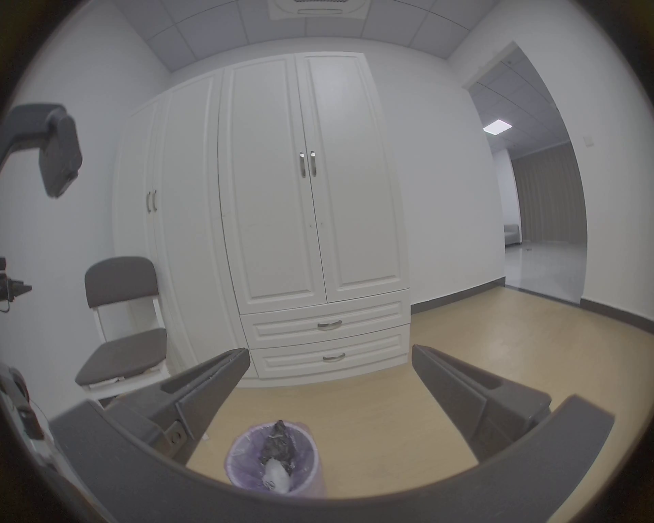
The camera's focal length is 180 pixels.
Q: The spot at (317,398) is how far from the camera, in millimeters?
A: 710
Q: The spot at (235,271) is how far from the camera, in millimeters?
A: 708
Q: The spot at (432,145) is how far from the camera, in millimeters?
A: 1234
Q: The spot at (436,323) is how far from the camera, in millimeters?
A: 1182
Q: The spot at (437,344) is how far from the camera, in millimeters?
A: 948
Q: The spot at (405,150) is how far from the camera, in millimeters?
A: 1225
